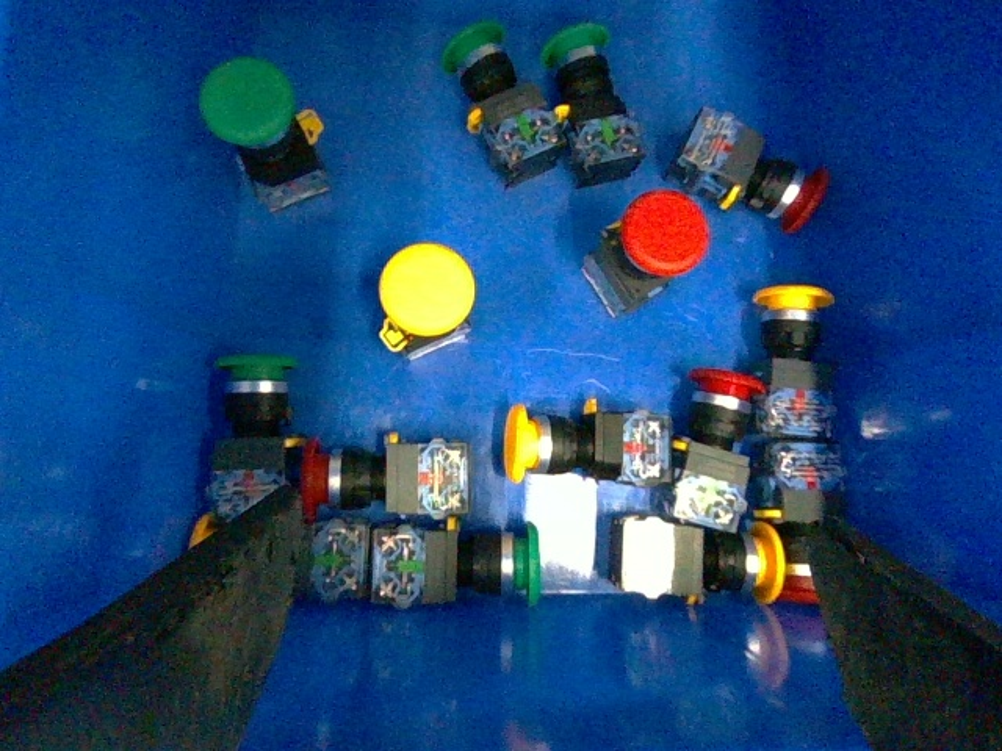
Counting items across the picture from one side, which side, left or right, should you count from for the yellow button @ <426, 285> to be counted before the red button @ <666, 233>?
left
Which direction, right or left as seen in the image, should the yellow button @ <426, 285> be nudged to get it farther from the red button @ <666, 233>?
left
